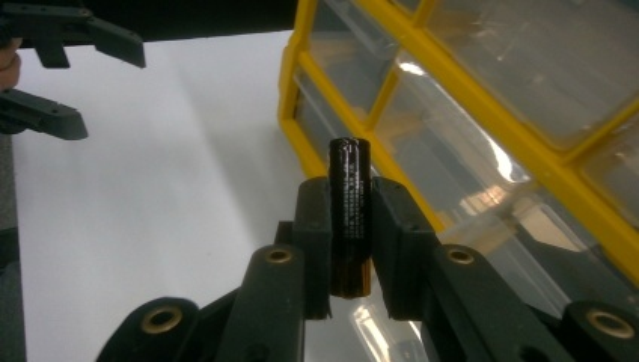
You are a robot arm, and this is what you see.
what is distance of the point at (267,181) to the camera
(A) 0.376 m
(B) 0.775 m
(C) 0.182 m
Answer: A
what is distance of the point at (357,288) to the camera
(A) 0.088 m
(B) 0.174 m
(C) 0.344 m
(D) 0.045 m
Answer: A
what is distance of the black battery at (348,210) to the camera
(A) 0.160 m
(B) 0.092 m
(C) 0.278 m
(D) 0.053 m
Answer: B
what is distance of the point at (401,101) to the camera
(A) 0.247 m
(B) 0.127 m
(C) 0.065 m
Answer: A
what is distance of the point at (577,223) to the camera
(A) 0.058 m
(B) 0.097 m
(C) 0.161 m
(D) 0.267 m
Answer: C
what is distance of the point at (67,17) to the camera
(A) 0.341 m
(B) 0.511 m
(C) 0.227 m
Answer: C
